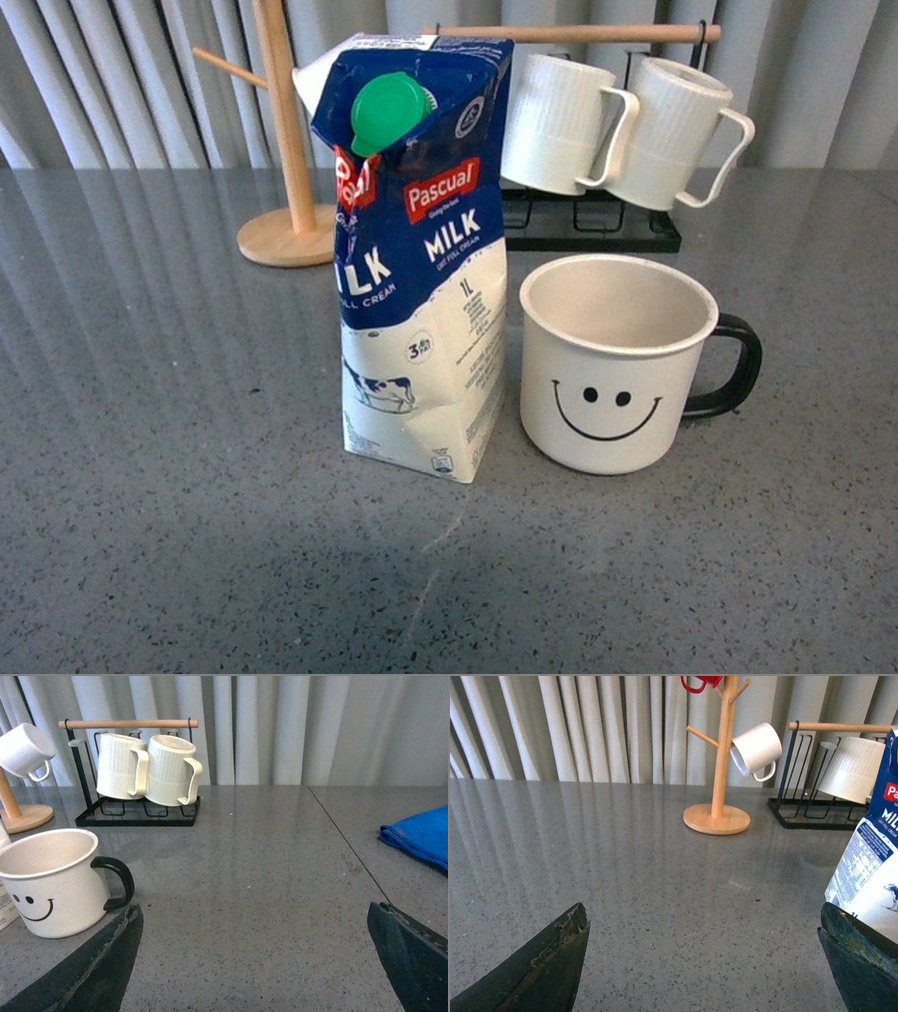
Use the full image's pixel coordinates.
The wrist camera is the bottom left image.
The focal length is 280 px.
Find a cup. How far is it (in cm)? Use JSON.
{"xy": [52, 882], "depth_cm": 25.2}
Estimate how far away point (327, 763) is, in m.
0.729
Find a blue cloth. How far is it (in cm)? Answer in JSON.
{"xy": [420, 836], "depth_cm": 42.4}
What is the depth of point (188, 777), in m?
0.463
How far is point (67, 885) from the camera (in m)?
0.262
